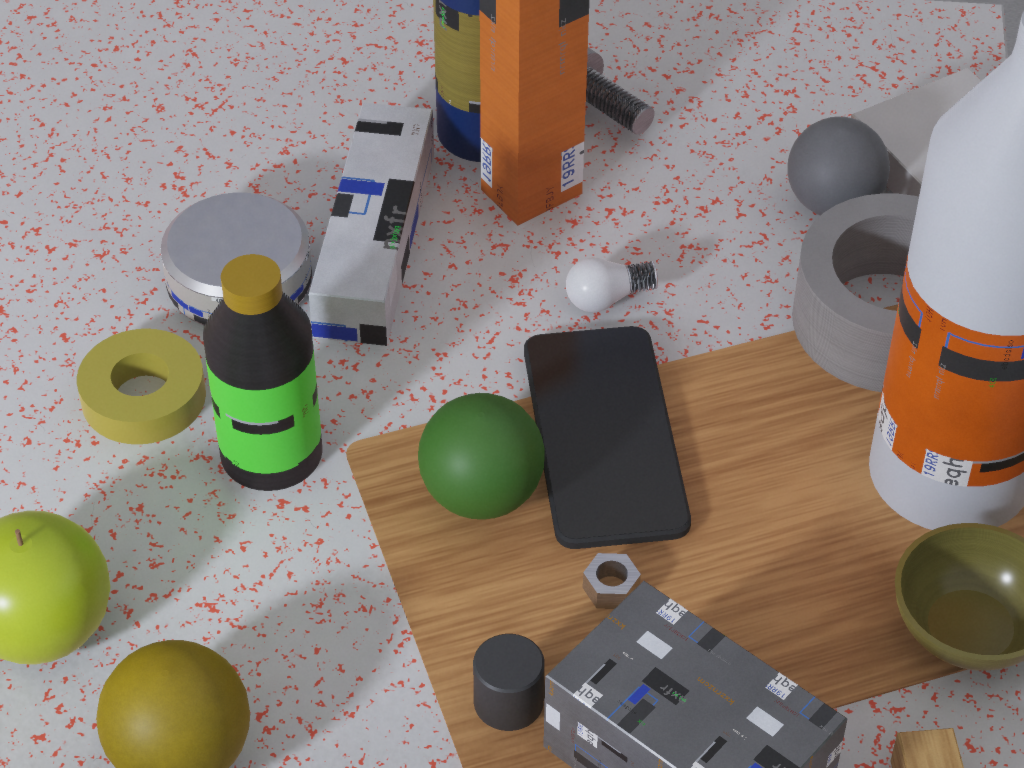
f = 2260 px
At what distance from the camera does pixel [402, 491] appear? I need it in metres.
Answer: The depth is 1.218 metres.
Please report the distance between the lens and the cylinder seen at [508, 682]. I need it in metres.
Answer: The cylinder seen at [508, 682] sits about 1.094 metres away.
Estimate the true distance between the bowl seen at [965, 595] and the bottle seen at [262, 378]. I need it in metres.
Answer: The distance is about 0.378 metres.
